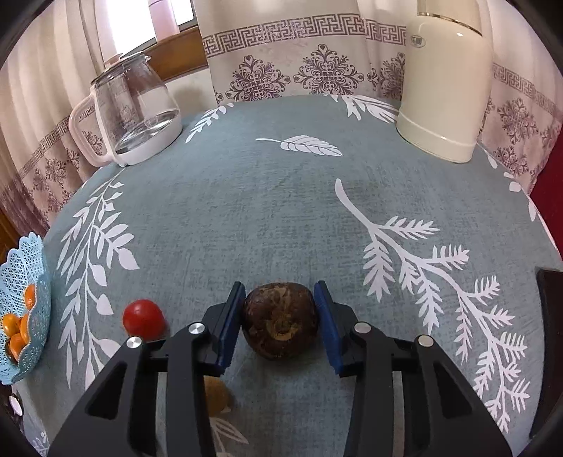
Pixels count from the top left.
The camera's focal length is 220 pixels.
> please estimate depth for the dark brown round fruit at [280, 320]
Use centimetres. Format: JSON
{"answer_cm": 9.9}
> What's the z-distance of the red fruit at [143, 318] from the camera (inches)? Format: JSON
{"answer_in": 4.3}
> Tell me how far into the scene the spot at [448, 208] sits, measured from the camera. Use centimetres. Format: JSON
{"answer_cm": 15.0}
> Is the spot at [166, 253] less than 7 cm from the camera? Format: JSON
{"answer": false}
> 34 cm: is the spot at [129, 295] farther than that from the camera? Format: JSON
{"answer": false}
